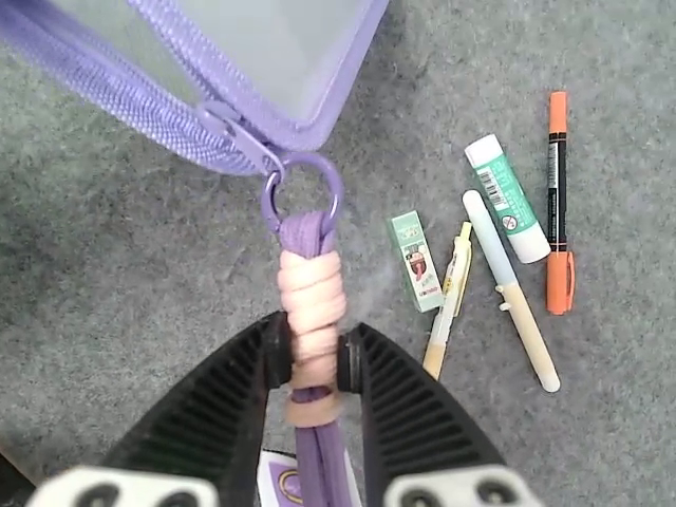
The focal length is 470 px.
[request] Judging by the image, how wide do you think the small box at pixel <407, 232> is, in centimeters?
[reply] 1.6 cm
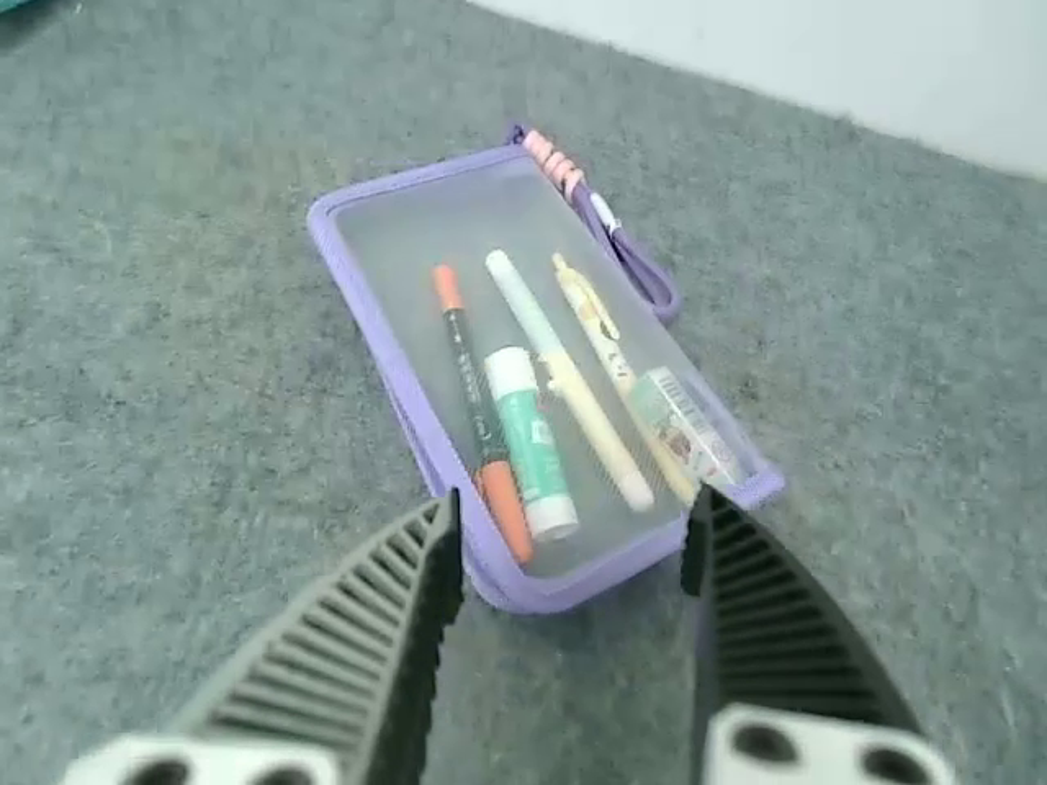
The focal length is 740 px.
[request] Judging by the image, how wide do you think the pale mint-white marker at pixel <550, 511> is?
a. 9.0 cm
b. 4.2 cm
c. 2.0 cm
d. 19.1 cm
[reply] c
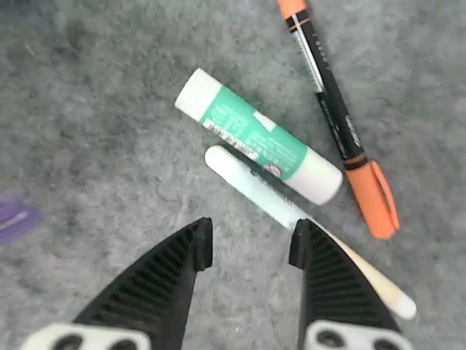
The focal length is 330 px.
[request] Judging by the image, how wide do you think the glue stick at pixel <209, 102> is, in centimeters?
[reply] 2.0 cm
